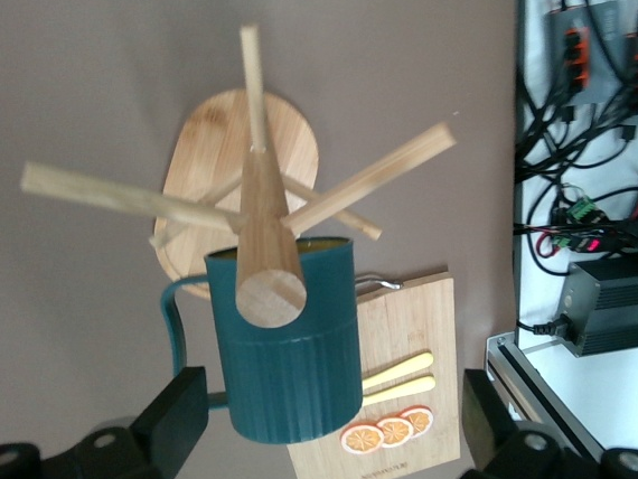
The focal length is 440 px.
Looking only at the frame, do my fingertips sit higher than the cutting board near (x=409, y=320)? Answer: No
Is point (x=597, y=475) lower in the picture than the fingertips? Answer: Yes
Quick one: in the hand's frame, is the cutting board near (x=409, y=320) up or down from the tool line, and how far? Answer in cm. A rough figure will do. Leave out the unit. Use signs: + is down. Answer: 8
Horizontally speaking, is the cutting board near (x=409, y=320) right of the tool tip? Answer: Yes
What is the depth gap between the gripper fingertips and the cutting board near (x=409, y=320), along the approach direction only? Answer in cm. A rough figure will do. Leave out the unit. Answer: 35
